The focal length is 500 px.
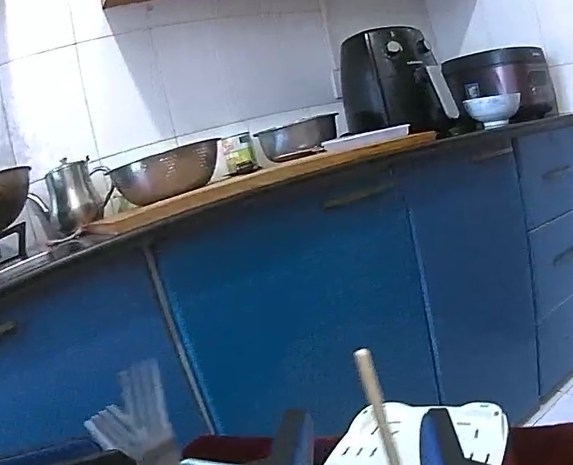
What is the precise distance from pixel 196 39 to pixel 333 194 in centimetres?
67.8

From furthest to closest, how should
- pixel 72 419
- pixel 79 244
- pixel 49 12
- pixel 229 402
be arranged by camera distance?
pixel 49 12
pixel 229 402
pixel 79 244
pixel 72 419

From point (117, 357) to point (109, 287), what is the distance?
9.6cm

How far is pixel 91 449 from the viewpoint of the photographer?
169 millimetres

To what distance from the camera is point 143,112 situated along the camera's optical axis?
45.08 inches

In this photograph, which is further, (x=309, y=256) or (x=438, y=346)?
(x=438, y=346)

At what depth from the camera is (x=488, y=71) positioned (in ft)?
3.967

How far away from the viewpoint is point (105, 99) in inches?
43.26

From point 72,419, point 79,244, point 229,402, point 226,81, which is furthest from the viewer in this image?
point 226,81

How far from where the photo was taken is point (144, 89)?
1.146m

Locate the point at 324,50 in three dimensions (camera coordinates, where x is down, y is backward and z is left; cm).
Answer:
(-54.7, -140.0, -9.8)

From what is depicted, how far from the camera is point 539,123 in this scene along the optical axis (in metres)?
1.088

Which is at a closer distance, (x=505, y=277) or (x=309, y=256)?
(x=309, y=256)

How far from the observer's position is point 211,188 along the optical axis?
2.302 ft

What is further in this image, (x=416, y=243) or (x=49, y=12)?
(x=49, y=12)

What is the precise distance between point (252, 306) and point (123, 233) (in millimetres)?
227

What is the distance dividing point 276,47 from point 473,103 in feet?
1.848

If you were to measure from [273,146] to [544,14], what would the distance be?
0.931 metres

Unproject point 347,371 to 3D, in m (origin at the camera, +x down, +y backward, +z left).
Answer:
(0.242, -0.829, -0.105)

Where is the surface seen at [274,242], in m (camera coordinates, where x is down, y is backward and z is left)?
(0.015, -0.755, 0.019)

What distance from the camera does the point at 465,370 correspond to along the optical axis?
3.275 feet

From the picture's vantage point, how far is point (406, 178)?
0.890m

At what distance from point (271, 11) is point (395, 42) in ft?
1.317
